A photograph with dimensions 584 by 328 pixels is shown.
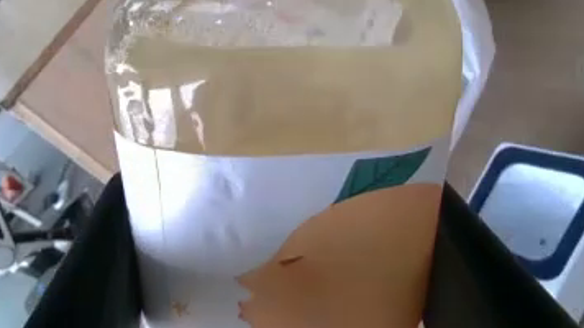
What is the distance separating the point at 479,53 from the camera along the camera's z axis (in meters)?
0.524

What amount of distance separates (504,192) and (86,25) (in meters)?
0.648

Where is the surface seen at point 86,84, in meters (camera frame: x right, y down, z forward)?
(-0.324, -0.126, 0.821)

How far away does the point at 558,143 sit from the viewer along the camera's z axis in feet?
1.646

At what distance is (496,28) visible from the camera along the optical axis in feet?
2.092

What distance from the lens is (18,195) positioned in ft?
9.914

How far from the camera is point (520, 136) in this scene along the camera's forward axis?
53.2 cm

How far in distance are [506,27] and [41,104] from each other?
639mm

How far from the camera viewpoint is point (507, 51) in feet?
1.994

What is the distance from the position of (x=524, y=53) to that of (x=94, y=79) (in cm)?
59.4

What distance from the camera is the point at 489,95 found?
1.911ft

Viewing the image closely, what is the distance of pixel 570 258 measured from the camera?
1.222 ft

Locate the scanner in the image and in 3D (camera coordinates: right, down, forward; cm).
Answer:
(556, 212), at (18.2, 3.5, 39.3)

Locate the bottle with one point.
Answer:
[282,227]

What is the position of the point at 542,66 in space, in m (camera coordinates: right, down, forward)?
(0.244, -0.095, 0.571)

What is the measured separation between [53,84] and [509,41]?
622 mm
